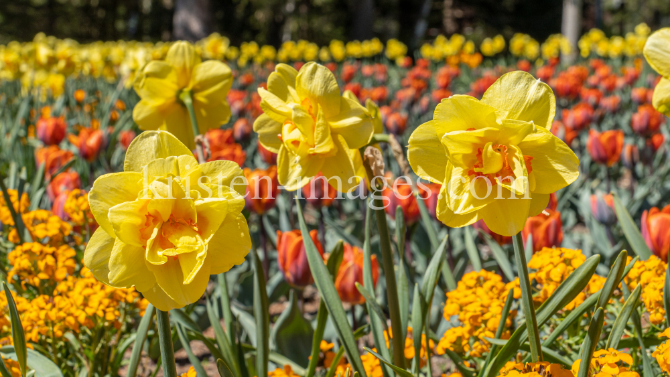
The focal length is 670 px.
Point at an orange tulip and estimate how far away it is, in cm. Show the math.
Position in the image: (353, 274)
Opposite edges: (348, 303), (358, 248)
Apparent size = sqrt((358 - 348)^2 + (303 - 248)^2) = 56 px
True size ≈ 4.2 cm
Distance from the camera = focal length * true size / apparent size = 670 * 4.2 / 56 = 50.2 cm
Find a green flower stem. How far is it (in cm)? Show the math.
Position in the image: (390, 286)
Opposite edges: (378, 199), (401, 367)
Apparent size = sqrt((401 - 378)^2 + (367 - 199)^2) = 170 px
True size ≈ 9.5 cm
Distance from the camera = focal length * true size / apparent size = 670 * 9.5 / 170 = 37.4 cm
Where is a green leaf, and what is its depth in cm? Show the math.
Position in the image: (293, 333)
Opposite edges: (291, 290), (297, 363)
Apparent size = sqrt((297 - 291)^2 + (363 - 290)^2) = 73 px
True size ≈ 5.9 cm
Distance from the camera = focal length * true size / apparent size = 670 * 5.9 / 73 = 54.2 cm
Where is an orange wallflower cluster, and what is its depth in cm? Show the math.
Position in the image: (476, 313)
Opposite edges: (455, 351), (497, 274)
Apparent size = sqrt((497 - 455)^2 + (351 - 274)^2) = 88 px
True size ≈ 5.5 cm
Distance from the camera = focal length * true size / apparent size = 670 * 5.5 / 88 = 41.9 cm
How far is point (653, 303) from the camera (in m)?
0.388
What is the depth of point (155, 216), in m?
0.295
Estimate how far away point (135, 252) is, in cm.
29.8
